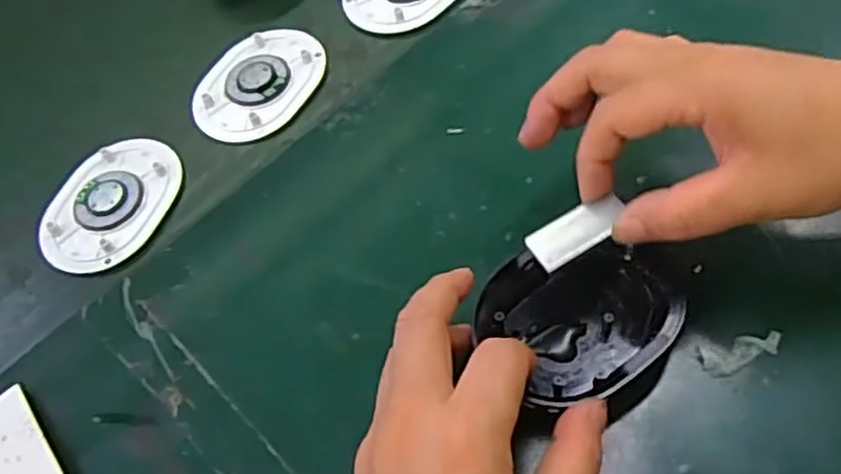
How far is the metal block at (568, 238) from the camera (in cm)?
30.6
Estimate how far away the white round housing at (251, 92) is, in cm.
45.2
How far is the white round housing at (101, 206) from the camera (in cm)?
41.5
